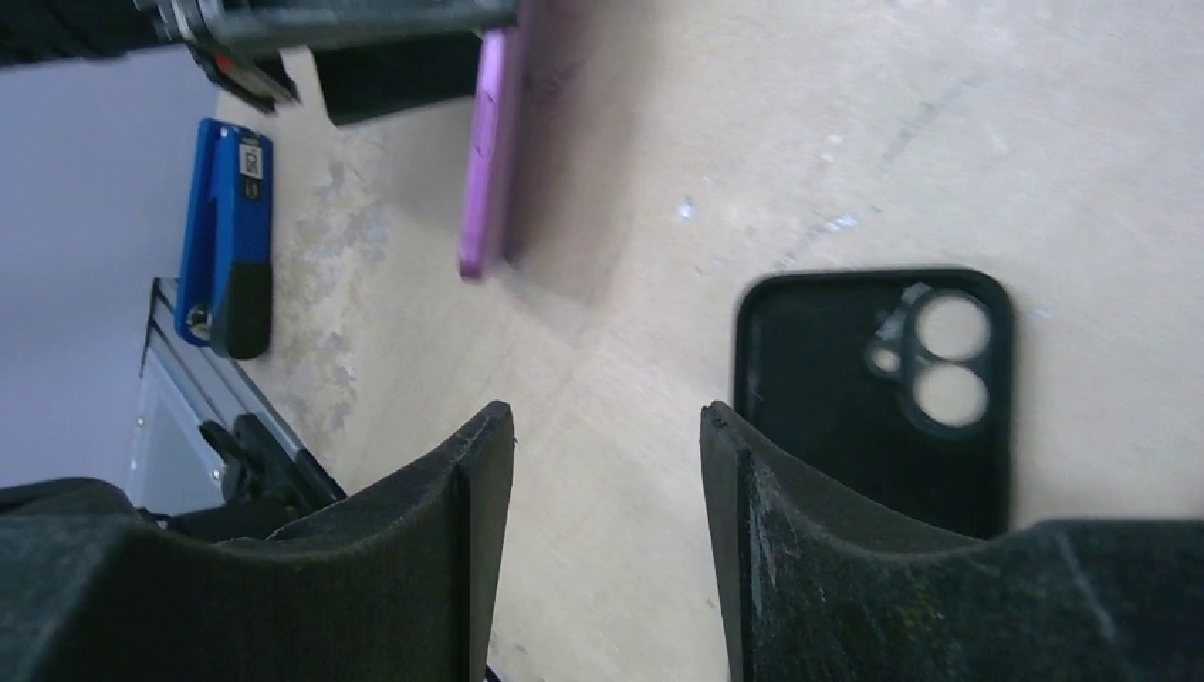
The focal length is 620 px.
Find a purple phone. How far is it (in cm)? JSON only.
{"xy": [503, 43], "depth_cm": 18.4}
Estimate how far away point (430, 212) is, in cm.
29.9
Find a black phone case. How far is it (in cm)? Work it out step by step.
Position in the image: (829, 405)
Edges: (734, 398), (1010, 404)
Apparent size = sqrt((1010 - 734)^2 + (404 - 398)^2) = 276 px
True size: about 7.6 cm
Distance = focal length * true size / apparent size = 620 * 7.6 / 276 = 17.1 cm
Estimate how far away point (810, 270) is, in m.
0.189
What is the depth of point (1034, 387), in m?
0.155
